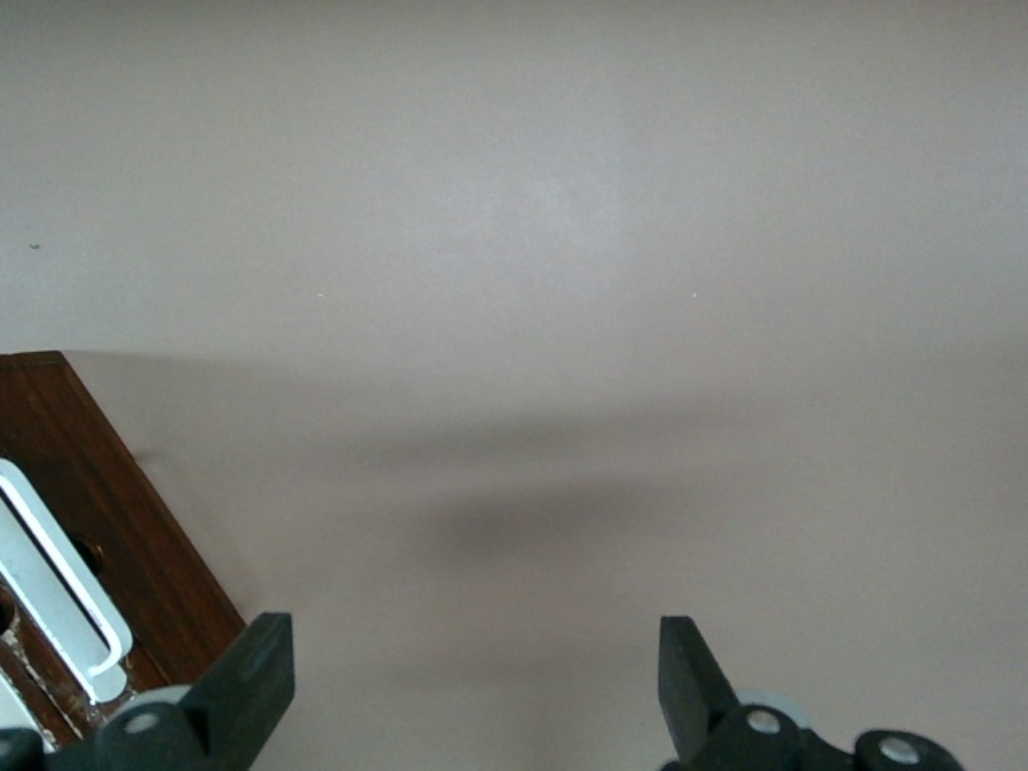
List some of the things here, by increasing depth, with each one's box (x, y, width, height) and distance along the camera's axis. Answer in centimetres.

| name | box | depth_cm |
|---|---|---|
| white plastic handle | [0, 459, 133, 243] | 44.0 |
| dark brown wooden box | [0, 352, 244, 395] | 53.6 |

